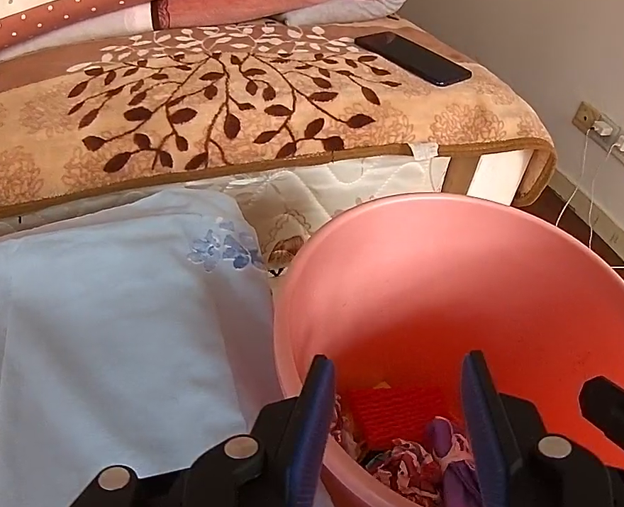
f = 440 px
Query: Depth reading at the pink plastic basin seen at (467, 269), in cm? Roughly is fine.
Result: 30
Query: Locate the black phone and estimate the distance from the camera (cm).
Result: (414, 59), 50 centimetres
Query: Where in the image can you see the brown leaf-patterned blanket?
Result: (169, 120)
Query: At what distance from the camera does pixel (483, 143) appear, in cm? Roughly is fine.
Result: 46
